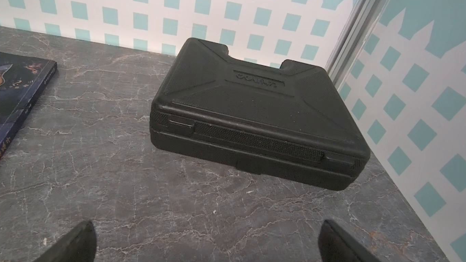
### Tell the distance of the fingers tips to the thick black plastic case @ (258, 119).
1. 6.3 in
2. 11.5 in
1.

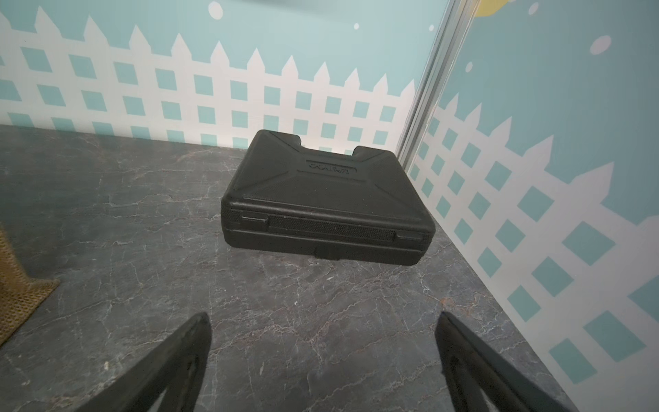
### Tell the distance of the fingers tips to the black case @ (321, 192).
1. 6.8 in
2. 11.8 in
1.

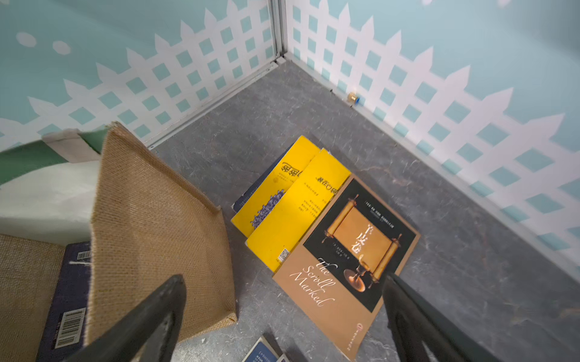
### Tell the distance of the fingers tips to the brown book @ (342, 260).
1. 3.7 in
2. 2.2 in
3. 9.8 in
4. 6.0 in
3.

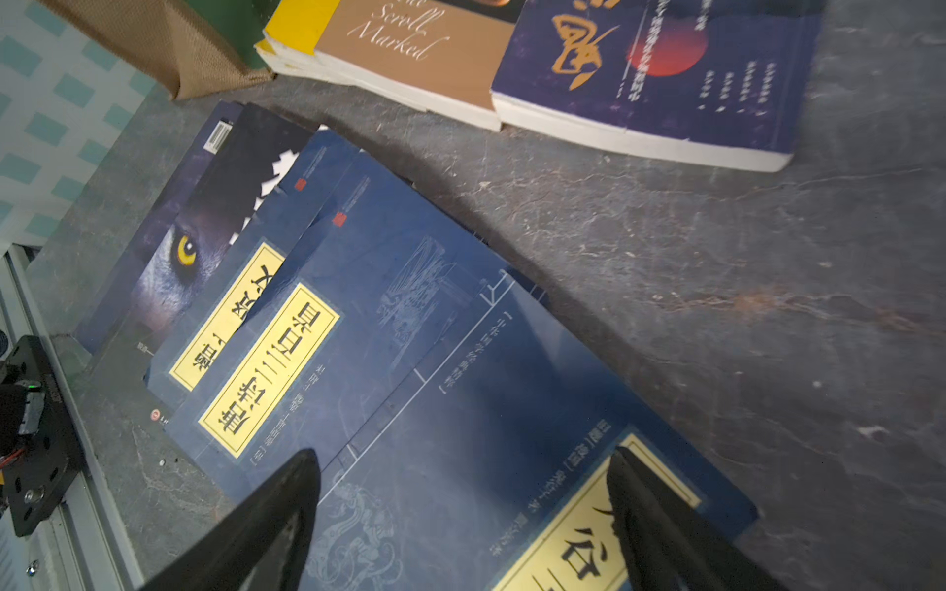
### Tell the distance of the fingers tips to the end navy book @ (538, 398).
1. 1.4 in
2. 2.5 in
2.

